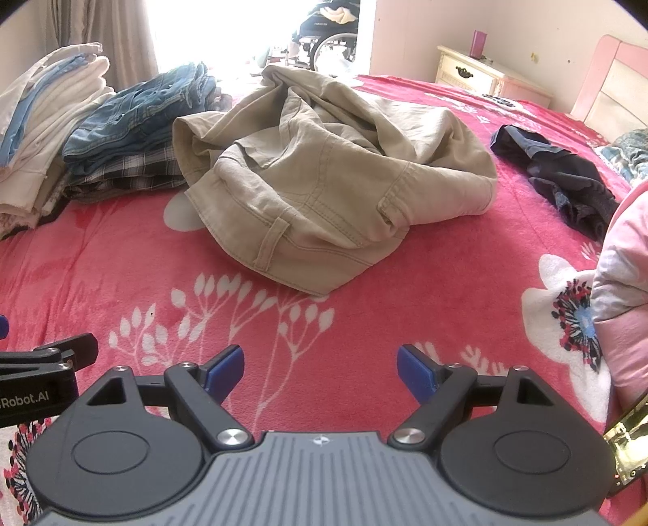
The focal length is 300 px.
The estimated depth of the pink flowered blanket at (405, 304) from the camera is 10.6in.
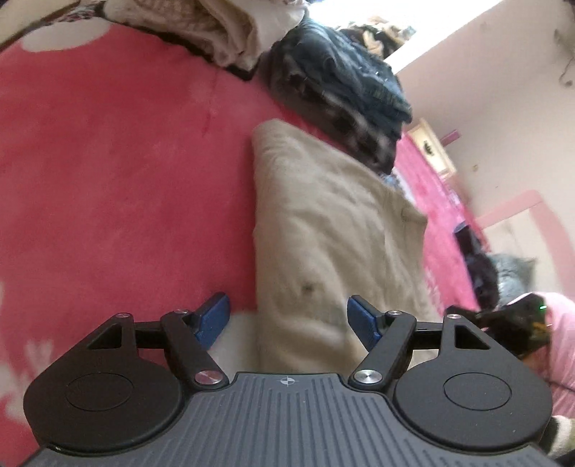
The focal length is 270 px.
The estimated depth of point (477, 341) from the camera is 2.7in.
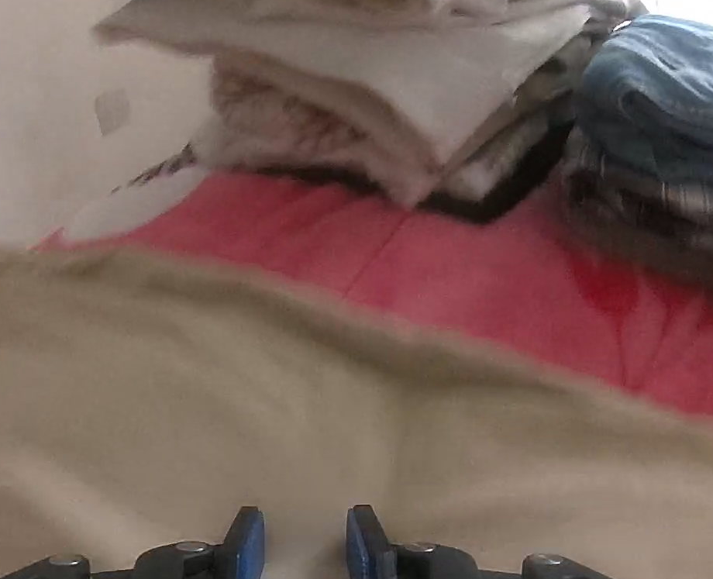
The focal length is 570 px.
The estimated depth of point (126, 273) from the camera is 8.2in.
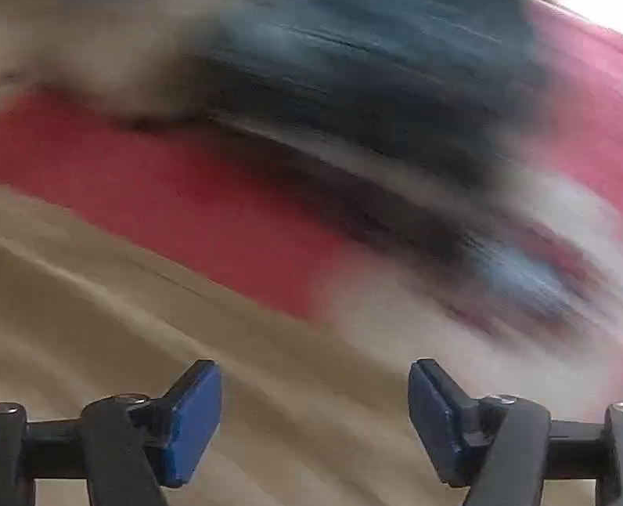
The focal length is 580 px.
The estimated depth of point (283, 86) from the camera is 14.2in.
